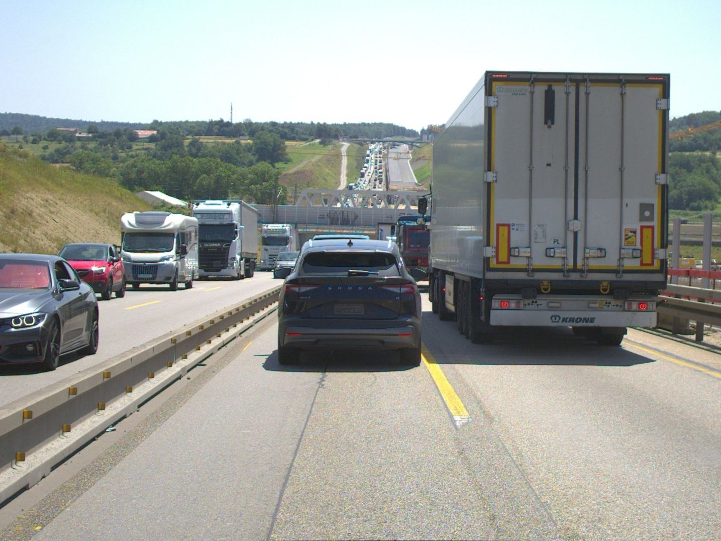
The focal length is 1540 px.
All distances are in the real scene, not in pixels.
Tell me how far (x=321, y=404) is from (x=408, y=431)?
7.41 feet

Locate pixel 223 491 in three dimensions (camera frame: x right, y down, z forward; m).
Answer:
(-0.85, 1.36, 9.62)

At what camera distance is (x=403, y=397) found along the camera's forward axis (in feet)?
51.2

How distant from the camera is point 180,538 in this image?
799 cm

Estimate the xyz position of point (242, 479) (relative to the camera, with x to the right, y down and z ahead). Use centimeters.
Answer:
(-76, 134, 995)

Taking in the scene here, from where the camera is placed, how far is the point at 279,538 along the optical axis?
8.01 m

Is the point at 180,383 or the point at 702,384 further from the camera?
the point at 702,384

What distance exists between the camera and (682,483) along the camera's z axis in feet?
33.0

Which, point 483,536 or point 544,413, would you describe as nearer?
point 483,536

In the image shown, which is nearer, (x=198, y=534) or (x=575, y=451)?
(x=198, y=534)

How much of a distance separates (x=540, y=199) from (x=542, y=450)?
9.97 m

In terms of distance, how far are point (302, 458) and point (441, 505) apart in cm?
219

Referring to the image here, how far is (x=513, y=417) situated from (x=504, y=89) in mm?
8052

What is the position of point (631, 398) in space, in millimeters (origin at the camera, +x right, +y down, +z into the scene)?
(2747, 1295, 15647)

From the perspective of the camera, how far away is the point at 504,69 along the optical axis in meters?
21.1

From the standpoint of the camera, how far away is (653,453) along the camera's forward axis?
11.5m

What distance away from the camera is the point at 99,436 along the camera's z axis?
1146cm

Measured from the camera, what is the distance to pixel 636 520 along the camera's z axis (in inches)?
340

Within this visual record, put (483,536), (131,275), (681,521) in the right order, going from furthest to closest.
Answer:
(131,275) → (681,521) → (483,536)

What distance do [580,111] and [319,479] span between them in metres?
12.1

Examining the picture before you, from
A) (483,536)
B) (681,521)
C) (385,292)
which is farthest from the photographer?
(385,292)

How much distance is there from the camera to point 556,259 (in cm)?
2121

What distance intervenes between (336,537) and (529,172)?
13.6 metres
